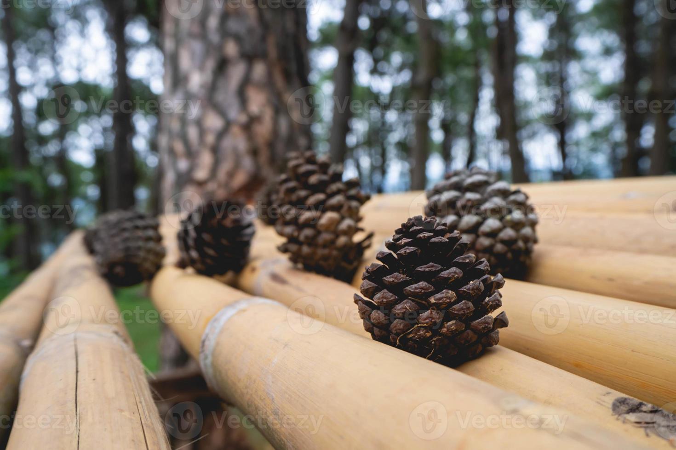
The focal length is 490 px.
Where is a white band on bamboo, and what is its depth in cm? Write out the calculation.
Location: (216, 332)
Opposite edges: (202, 375), (249, 297)
Span in pixels = √((249 - 202)² + (375 - 297)²) = 91 px
True span ≈ 4.8 cm
Distance from the camera = focal length · true span / span in pixels = 490 · 4.8 / 91 = 25.8 cm
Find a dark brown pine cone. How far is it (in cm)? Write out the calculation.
Location: (431, 295)
Opposite edges: (380, 252), (492, 345)
Span in pixels = √((492 - 380)² + (345 - 252)²) = 146 px
True span ≈ 5.6 cm
Distance from the camera = focal length · true span / span in pixels = 490 · 5.6 / 146 = 18.8 cm
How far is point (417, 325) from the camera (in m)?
0.18
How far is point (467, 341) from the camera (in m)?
0.18
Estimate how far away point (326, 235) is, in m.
0.29
